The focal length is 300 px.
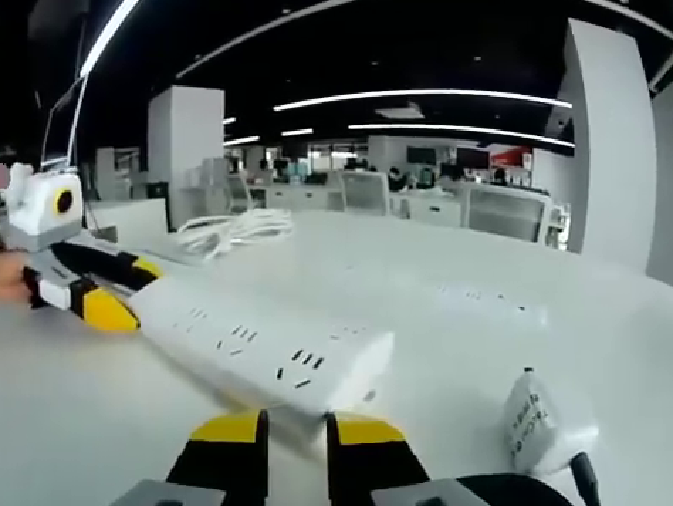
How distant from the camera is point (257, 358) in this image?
0.144 m

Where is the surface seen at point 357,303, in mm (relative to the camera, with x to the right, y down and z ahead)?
(20, 49, 290)

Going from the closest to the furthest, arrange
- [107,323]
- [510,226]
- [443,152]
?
[107,323] → [510,226] → [443,152]

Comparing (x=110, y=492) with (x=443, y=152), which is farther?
(x=443, y=152)

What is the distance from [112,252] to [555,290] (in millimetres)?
547

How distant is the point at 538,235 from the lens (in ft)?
3.965

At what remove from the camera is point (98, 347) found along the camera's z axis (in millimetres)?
178

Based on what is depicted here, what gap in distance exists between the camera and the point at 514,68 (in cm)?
293.9

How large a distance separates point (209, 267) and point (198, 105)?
14.611ft

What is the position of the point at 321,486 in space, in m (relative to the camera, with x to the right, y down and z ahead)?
(-0.003, 0.099, 0.100)

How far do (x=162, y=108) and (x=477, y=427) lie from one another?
4.819 meters

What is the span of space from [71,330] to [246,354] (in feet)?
0.680

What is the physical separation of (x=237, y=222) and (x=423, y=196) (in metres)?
2.030

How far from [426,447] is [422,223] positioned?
74.7cm

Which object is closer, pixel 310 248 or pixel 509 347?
pixel 509 347

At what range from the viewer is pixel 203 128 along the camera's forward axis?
153.34 inches

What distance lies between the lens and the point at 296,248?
19.85 inches

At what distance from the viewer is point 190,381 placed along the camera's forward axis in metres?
0.160

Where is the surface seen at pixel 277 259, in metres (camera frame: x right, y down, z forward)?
(-0.086, 0.009, 0.434)

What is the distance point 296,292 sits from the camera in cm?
31.2

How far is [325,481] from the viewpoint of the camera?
4.04 inches

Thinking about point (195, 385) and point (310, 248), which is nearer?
point (195, 385)

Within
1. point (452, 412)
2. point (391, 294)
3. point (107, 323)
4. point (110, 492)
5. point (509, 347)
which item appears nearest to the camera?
point (110, 492)
